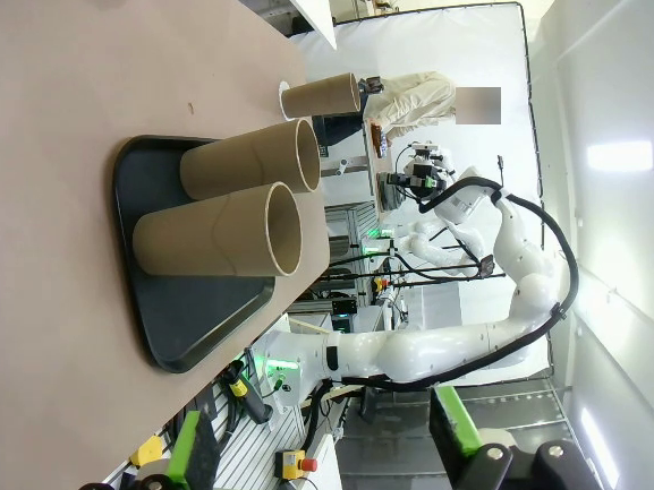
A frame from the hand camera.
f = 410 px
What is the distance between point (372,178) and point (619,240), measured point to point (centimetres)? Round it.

207cm

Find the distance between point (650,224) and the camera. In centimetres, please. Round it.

214cm

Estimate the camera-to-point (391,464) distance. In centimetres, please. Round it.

333cm

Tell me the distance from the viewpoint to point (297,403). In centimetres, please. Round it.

97cm

